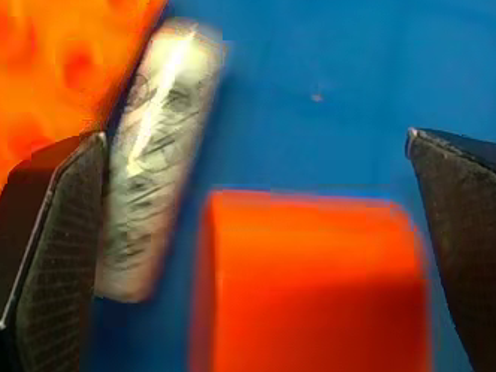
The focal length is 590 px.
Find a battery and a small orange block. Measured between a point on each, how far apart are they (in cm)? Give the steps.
Battery: at (160, 159), depth ≈ 10.3 cm
Small orange block: at (312, 314), depth ≈ 8.4 cm
Difference in the image plane ≈ 3.0 cm
Depth difference = 10.3 − 8.4 = 1.9 cm
Distance = √(difference in the image plane² + depth difference²) = √(3.0² + 1.9²) = 3.6 cm
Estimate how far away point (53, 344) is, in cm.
7.0
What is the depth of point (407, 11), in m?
0.122
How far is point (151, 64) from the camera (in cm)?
10.4
